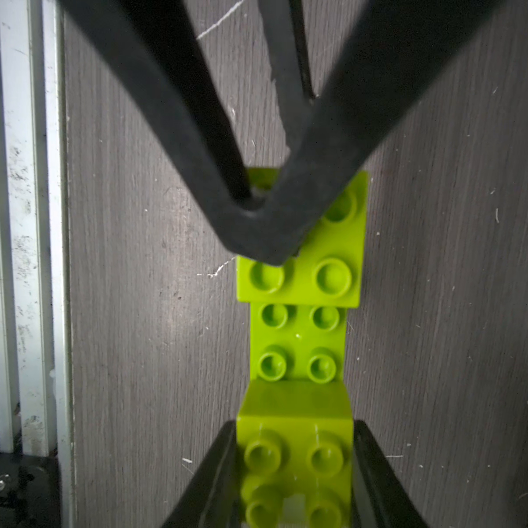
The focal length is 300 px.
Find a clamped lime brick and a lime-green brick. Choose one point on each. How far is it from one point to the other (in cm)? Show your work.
Clamped lime brick: at (320, 277), depth ≈ 7.7 cm
Lime-green brick: at (296, 334), depth ≈ 9.5 cm
Difference across the image ≈ 1.9 cm
Depth difference = 9.5 - 7.7 = 1.8 cm
Total distance = sqrt(difference across the image^2 + depth difference^2) = sqrt(1.9^2 + 1.8^2) = 2.6 cm
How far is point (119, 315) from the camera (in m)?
0.231
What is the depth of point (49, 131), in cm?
21.2
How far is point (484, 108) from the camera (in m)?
0.198
